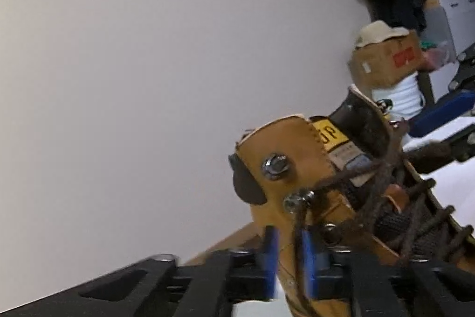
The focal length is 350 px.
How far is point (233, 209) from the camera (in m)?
1.89
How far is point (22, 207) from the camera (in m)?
1.22
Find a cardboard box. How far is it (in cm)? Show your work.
Position in the image: (382, 65)
Opposite edges: (381, 42), (393, 85)
Size in the image = √((393 - 381)² + (85 - 42)²) = 45 px
Real size ≈ 28.9 cm
Depth = focal length · real size / size in the image = 350 · 28.9 / 45 = 224.8 cm
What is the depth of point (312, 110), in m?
2.21
